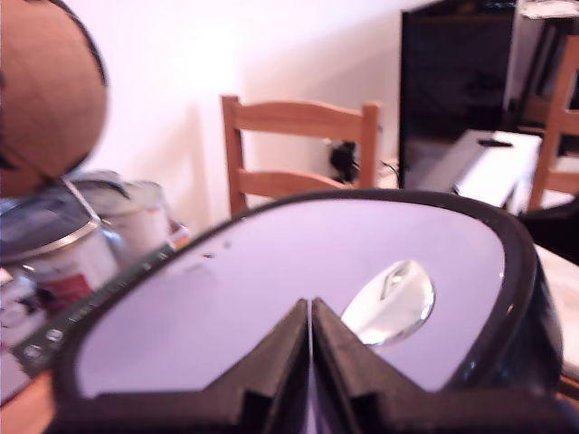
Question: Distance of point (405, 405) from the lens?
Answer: 5.5 cm

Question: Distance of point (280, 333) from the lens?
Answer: 10.6 cm

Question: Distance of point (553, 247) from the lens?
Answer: 38.0 cm

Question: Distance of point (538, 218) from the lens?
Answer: 38.0 cm

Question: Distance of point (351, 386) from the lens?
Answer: 8.0 cm

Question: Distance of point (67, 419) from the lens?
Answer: 5.5 cm

